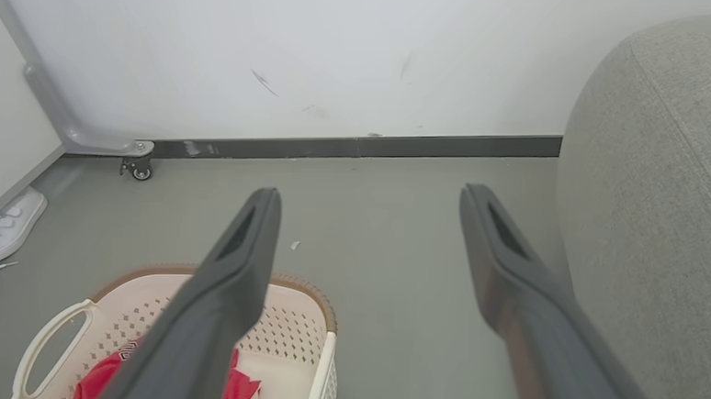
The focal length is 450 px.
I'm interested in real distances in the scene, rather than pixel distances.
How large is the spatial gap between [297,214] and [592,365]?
0.712m

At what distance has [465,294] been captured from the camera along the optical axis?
2.002ft

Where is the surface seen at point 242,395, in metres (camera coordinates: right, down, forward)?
(-0.123, 0.216, 0.500)

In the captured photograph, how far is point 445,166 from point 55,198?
76.4cm

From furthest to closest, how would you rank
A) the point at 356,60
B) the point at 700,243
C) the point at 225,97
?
the point at 225,97
the point at 356,60
the point at 700,243

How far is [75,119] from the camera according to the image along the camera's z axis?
2.952ft

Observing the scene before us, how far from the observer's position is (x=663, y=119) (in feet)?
1.030

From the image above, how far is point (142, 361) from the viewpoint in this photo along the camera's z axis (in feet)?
0.218

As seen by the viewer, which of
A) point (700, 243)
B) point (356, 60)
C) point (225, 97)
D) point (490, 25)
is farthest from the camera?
point (225, 97)

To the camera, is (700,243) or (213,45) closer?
(700,243)

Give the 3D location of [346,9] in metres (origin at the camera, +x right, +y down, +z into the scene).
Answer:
(-0.012, -0.285, 0.666)

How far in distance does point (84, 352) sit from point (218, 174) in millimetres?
456

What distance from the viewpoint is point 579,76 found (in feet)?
2.221

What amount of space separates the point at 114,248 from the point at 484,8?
2.291ft

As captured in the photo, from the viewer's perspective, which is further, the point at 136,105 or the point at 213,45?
the point at 136,105

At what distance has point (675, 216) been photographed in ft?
0.902

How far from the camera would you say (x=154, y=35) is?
29.53 inches

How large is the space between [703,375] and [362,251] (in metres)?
0.487

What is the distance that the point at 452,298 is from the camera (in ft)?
1.996

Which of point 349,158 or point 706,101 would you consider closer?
point 706,101

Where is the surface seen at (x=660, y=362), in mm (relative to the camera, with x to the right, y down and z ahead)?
(176, 95, 265)

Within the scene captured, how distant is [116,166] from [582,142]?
88.1cm

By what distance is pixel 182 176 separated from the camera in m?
0.887
